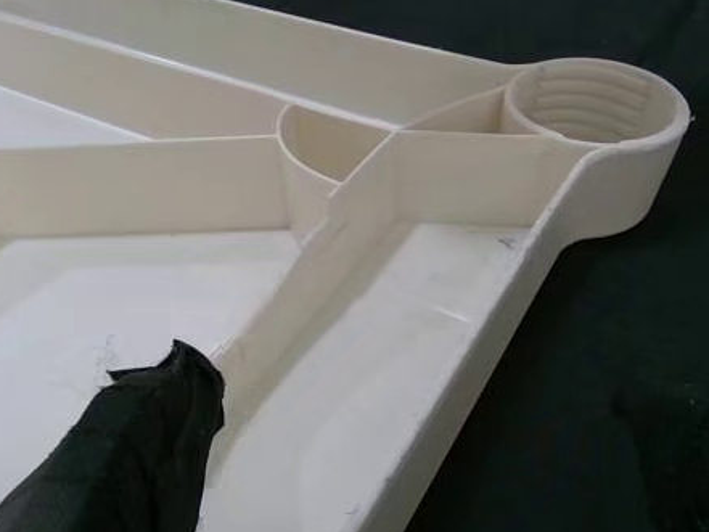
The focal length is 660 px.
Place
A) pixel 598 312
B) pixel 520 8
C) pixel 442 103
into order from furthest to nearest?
pixel 520 8, pixel 442 103, pixel 598 312

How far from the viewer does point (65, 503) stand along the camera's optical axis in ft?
0.207

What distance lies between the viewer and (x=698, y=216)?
0.687ft

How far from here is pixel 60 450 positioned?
70 millimetres

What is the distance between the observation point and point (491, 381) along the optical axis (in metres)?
0.167

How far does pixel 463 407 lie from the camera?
14.8 cm

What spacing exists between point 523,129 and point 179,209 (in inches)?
4.39

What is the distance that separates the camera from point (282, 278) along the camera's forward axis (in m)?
0.170

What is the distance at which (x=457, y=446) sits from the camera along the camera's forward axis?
154 millimetres

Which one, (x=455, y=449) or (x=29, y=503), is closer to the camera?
(x=29, y=503)

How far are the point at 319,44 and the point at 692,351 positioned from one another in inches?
6.69

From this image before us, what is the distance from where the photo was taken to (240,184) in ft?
0.688

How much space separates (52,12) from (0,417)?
8.49 inches

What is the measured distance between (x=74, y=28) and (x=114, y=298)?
168 mm

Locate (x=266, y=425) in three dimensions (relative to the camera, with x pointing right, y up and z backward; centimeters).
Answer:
(-2.1, -3.9, -15.9)

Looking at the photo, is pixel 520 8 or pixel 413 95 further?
pixel 520 8

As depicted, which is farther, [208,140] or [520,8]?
[520,8]

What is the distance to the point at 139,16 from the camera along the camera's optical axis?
290mm

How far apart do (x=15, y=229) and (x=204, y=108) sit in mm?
78

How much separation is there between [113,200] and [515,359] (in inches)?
5.30

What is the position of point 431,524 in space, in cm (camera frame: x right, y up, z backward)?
(1.7, -5.6, -13.8)

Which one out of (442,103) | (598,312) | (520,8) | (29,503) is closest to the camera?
(29,503)

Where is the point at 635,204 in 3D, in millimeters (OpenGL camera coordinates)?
(87, 19, -202)
